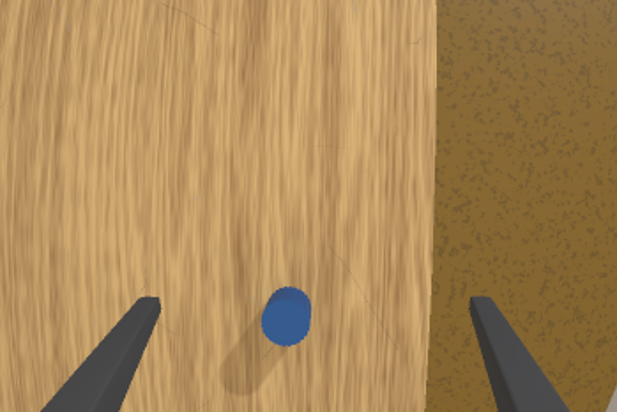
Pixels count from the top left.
- what correction lines the end effector up with the cap? horizontal and vertical
Report lengths in mm.
= 17 to the left, 60 down
- How far vertically does point <386, 396> sit from the gripper's forward line, in the gripper's own frame (mm)?
= 118 down
- How far to the side of the end effector does point <614, 161> lie (mm)?
= 151 to the right
